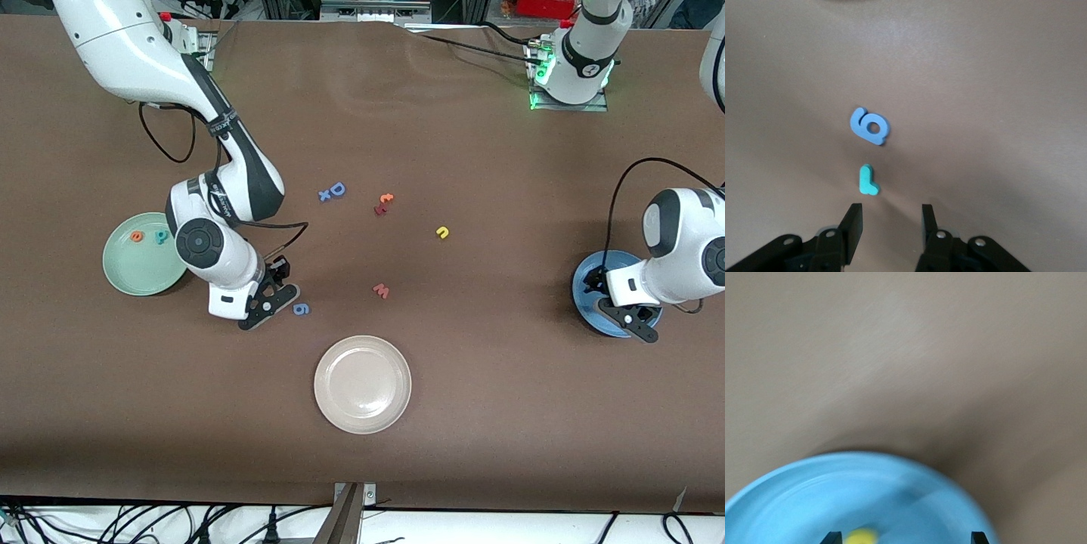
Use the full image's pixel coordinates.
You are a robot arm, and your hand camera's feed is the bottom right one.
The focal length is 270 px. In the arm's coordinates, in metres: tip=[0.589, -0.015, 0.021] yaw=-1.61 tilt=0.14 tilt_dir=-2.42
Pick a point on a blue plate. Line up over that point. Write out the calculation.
Blue plate: pixel (928, 505)
Going straight down, the gripper lands at: (906, 523)
Error right in the image ≈ 0.016 m
Error up in the image ≈ 0.014 m
Image right, in the arm's axes = (cos(yaw), sin(yaw)) = (cos(-1.61), sin(-1.61)) = (-0.039, -0.999)
Image up, in the arm's axes = (-sin(yaw), cos(yaw)) = (0.999, -0.039)
Move = error right × image right + error up × image up = 0.016 × (-0.039, -0.999) + 0.014 × (0.999, -0.039) = (0.013, -0.017) m
New position = tip + move = (0.589, -0.015) + (0.013, -0.017) = (0.602, -0.032) m
Length of the move = √(0.013² + (-0.017)²) = 0.021 m
Lined up before moving (within 0.02 m)? 0.021 ≥ 0.02, so no
